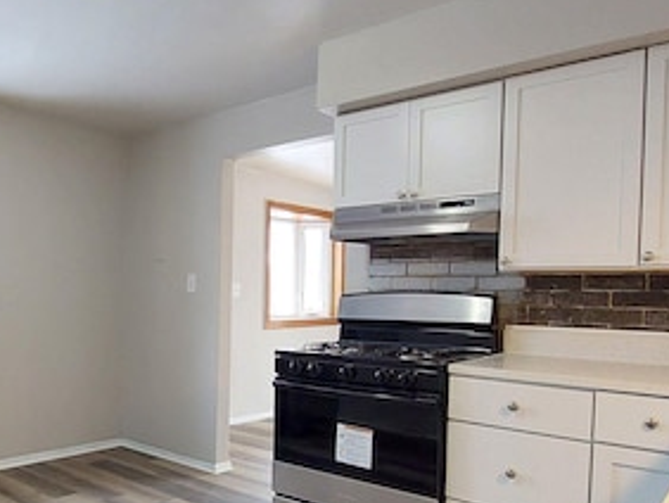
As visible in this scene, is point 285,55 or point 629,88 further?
point 285,55

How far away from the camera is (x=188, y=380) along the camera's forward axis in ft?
12.9

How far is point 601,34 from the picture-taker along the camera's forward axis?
2.44 meters

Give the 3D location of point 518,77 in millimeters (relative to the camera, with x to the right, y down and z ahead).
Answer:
(657, -660, 2697)

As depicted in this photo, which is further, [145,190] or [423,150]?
[145,190]

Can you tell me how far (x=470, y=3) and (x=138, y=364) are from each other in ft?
9.93

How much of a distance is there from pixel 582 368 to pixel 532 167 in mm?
789

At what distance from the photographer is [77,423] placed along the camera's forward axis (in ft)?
12.9

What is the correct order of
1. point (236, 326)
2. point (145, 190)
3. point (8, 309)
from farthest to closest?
point (236, 326) > point (145, 190) > point (8, 309)

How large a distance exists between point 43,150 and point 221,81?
1.38 meters

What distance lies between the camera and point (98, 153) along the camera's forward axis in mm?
4213

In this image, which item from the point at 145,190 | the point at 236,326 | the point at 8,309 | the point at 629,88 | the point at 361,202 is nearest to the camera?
the point at 629,88

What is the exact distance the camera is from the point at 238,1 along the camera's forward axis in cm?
252

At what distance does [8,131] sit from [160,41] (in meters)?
1.50

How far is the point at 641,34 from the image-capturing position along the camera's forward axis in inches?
94.6

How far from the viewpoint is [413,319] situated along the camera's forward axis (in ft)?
9.83

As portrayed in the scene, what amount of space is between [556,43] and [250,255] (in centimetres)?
339

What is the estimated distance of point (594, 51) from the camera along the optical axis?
2.52 metres

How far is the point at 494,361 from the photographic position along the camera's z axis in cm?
261

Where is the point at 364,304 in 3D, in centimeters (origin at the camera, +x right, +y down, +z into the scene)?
(10, 28, 313)

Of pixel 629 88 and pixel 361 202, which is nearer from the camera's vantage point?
pixel 629 88

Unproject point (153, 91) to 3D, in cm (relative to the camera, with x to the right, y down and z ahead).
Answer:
(-109, -93, 350)

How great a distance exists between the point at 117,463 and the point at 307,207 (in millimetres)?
3206
